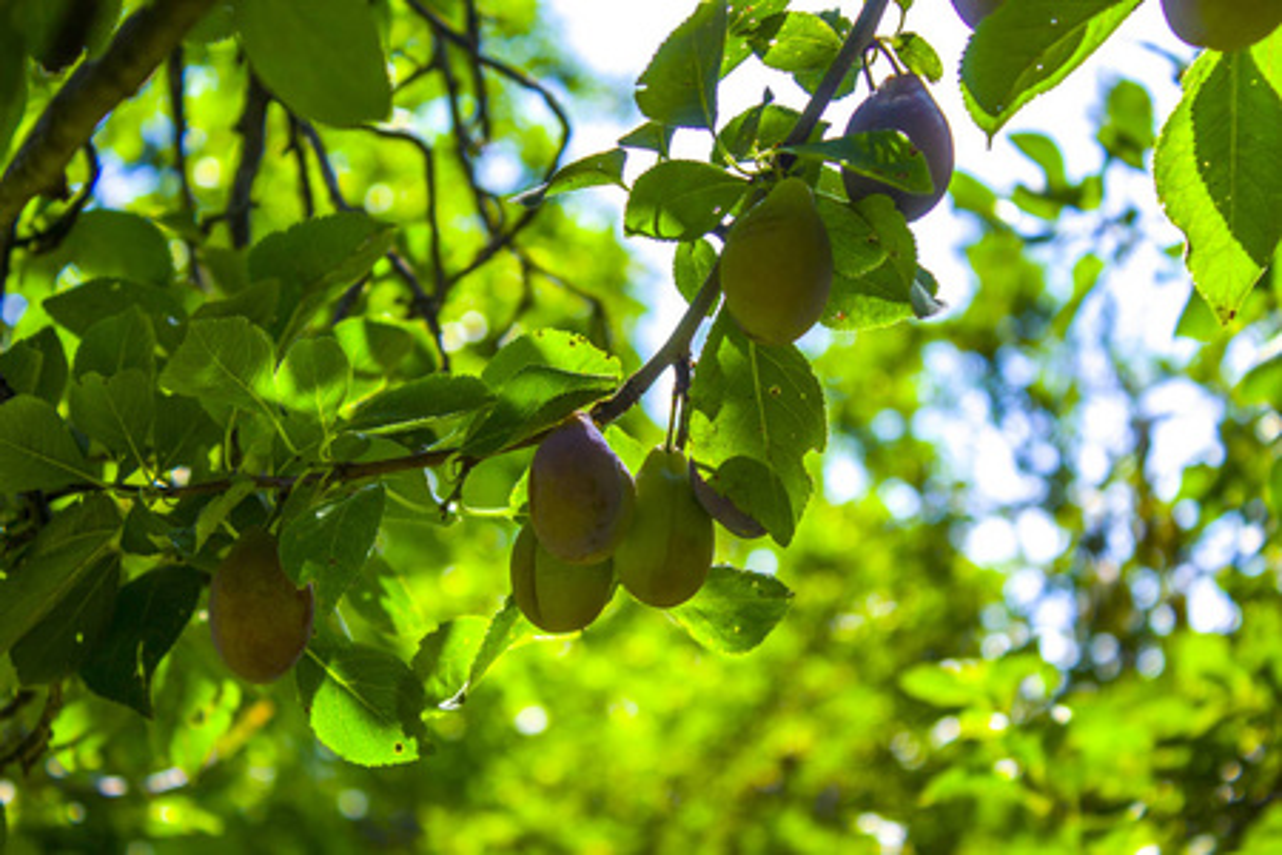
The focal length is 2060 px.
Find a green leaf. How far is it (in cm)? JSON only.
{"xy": [756, 426], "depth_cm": 56.1}
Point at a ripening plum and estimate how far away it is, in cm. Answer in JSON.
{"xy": [779, 266], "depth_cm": 51.1}
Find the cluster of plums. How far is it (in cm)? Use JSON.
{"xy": [613, 528], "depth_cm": 52.7}
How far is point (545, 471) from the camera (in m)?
0.524
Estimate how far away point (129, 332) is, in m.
0.638
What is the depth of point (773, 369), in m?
0.568
